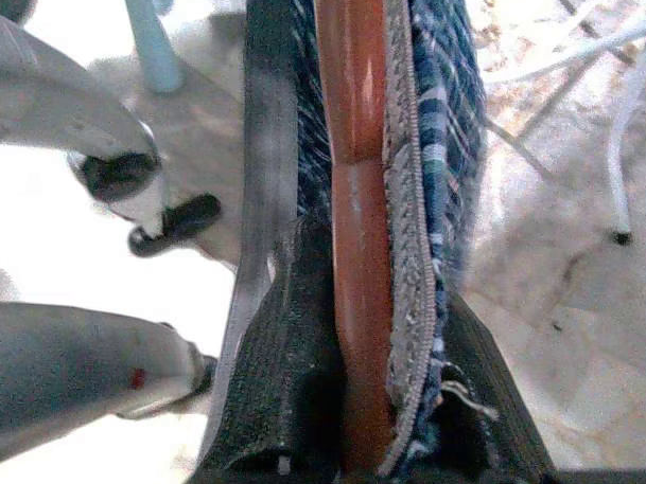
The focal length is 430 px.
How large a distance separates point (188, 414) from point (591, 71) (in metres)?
1.195

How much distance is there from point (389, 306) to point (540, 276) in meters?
0.950

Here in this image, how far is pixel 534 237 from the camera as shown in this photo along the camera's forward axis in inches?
36.22

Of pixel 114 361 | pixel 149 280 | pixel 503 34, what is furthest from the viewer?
pixel 503 34

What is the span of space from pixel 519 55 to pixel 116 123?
98.5 cm

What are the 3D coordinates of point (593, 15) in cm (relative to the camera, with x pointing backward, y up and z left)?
(-109.9, 58.5, -69.8)

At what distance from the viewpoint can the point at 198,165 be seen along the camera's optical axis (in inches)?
34.86

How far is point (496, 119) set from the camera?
992mm

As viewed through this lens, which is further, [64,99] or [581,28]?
[581,28]

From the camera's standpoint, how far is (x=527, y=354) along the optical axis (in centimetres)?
85.5

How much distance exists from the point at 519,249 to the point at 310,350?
94.7 cm

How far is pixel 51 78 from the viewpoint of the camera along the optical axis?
13.65 inches

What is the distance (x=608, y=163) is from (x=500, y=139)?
0.221 meters

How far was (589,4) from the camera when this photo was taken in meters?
1.111

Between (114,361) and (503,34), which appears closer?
(114,361)

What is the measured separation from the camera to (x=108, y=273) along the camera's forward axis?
0.814 metres

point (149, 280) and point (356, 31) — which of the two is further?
point (149, 280)

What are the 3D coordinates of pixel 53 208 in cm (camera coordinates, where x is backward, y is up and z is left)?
(-85.1, 6.8, 53.6)

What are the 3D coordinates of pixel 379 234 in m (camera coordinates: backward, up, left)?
(-0.063, 0.001, -0.008)

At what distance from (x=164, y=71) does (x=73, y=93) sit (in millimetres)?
564

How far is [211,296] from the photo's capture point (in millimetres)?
813

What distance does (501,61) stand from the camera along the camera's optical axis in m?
1.039

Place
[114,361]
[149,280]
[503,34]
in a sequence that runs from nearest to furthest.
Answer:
[114,361] → [149,280] → [503,34]
